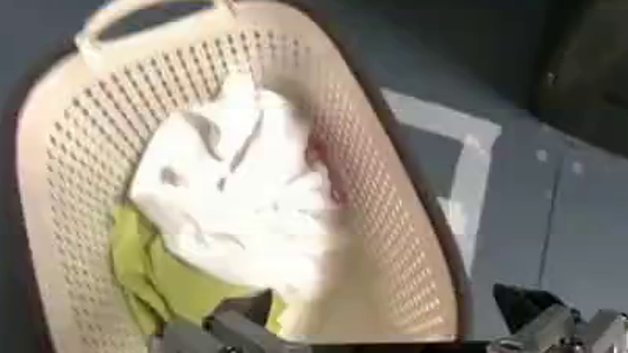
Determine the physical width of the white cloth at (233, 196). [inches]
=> 8.3
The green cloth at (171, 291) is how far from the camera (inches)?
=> 18.7
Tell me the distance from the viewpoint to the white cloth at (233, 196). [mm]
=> 499
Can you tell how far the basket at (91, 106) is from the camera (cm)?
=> 49.5
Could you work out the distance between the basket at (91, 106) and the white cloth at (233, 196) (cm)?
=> 16.1
